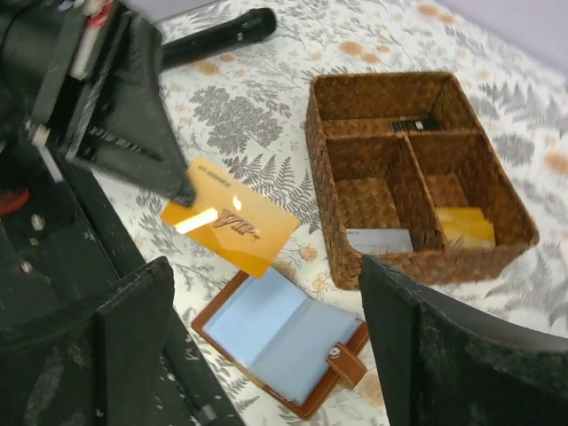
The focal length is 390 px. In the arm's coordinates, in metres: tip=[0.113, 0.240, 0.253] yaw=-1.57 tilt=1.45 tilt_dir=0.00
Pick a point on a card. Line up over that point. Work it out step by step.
Card: pixel (234, 221)
Where the gripper would land: (270, 375)
Offset right in the picture ~ -0.024 m
Offset up in the picture ~ 0.077 m
Picture right, in the arm's axes = (cos(yaw), sin(yaw)) = (cos(-1.57), sin(-1.57)) = (0.001, -1.000)
Picture up, in the arm's axes = (-sin(yaw), cos(yaw)) = (1.000, 0.001)
Move = offset right * picture right + offset up * picture up = -0.024 * (0.001, -1.000) + 0.077 * (1.000, 0.001) = (0.077, 0.024) m
New position = tip + move = (0.113, 0.240) + (0.077, 0.024) = (0.190, 0.264) m
Distance to move = sqrt(0.077**2 + 0.024**2) = 0.081 m
Lined up before the move (within 0.02 m)? 0.081 >= 0.02, so no
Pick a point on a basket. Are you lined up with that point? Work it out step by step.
Basket: pixel (390, 175)
Where the gripper would land: (270, 375)
Offset right in the picture ~ 0.148 m
Offset up in the picture ~ 0.235 m
Picture right, in the arm's axes = (cos(yaw), sin(yaw)) = (cos(-1.57), sin(-1.57)) = (0.001, -1.000)
Picture up, in the arm's axes = (-sin(yaw), cos(yaw)) = (1.000, 0.001)
Move = offset right * picture right + offset up * picture up = 0.148 * (0.001, -1.000) + 0.235 * (1.000, 0.001) = (0.235, -0.148) m
New position = tip + move = (0.113, 0.240) + (0.235, -0.148) = (0.348, 0.092) m
Distance to move = sqrt(0.235**2 + (-0.148)**2) = 0.278 m
Lined up (within 0.02 m)? 0.278 >= 0.02, so no
